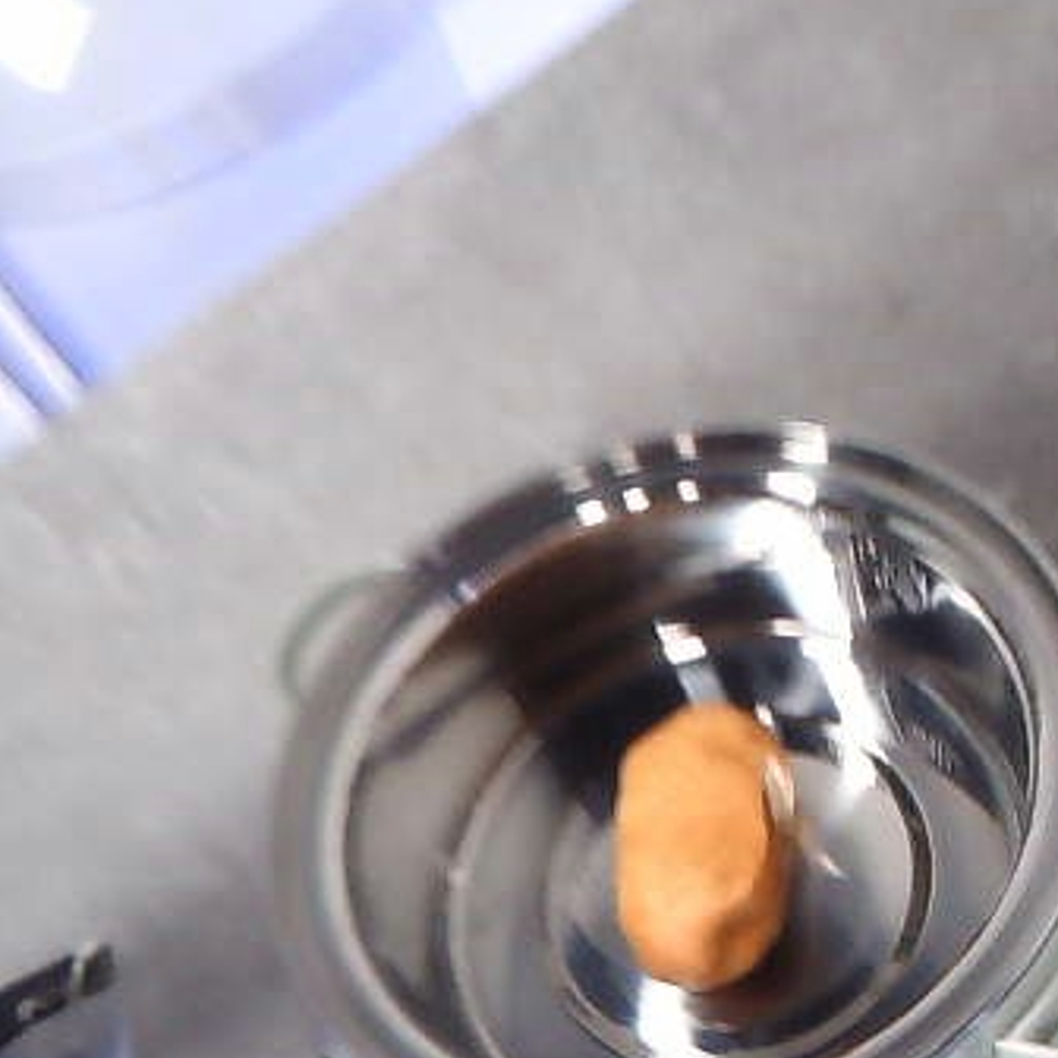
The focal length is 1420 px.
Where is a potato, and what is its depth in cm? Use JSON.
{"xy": [703, 845], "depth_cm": 41.1}
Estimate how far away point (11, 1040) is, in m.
0.091
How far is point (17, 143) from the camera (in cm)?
115.3
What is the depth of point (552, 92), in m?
0.828
